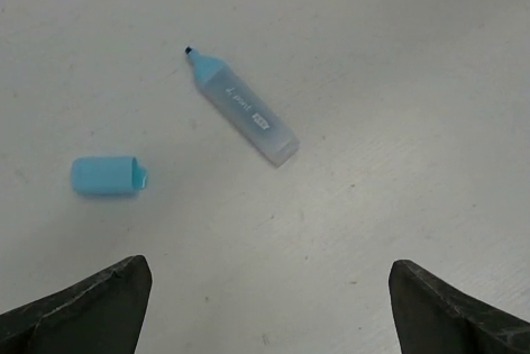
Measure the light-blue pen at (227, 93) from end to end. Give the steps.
Real size ≈ 10.3 cm
Opposite edges: (185, 50), (290, 156)
Size in the image = √((290 − 185)² + (156 − 50)²) = 149 px
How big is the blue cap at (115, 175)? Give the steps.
Real size ≈ 4.6 cm
Opposite edges: (71, 175), (146, 175)
Size in the image = 146 − 71 = 75 px
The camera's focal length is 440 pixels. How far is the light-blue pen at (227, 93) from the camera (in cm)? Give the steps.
Distance = focal length × real size / size in the image = 440 × 10.3 / 149 = 30.4 cm
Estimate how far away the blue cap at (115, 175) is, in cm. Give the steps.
Distance = focal length × real size / size in the image = 440 × 4.6 / 75 = 27.0 cm
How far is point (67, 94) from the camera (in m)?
0.30
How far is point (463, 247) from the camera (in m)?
0.29
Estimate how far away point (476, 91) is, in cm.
30.6
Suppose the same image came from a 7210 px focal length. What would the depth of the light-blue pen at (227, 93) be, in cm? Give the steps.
Distance = focal length × real size / size in the image = 7210 × 10.3 / 149 = 498.4 cm
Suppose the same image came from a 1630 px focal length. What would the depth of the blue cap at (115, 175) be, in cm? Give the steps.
Distance = focal length × real size / size in the image = 1630 × 4.6 / 75 = 100.0 cm
